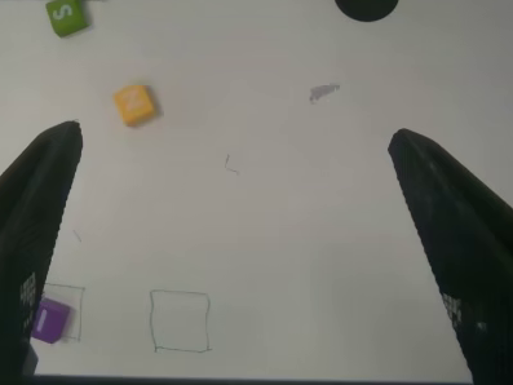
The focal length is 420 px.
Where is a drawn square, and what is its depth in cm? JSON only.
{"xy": [181, 308], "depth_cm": 35.3}
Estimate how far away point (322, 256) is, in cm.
35.1
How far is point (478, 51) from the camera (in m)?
0.367
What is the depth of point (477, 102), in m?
0.360
